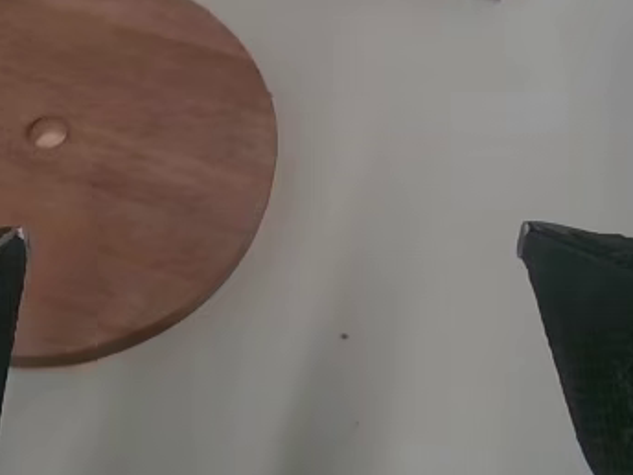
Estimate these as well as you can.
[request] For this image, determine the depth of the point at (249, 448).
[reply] I'd estimate 19.1 cm.
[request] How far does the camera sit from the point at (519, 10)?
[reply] Roughly 26.8 cm from the viewpoint.
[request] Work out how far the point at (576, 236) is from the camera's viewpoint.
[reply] 9.8 cm or so.
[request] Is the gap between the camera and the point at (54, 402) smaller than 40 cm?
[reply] yes
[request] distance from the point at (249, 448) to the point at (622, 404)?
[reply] Close to 12.3 cm.
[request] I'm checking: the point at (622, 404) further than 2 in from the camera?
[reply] yes
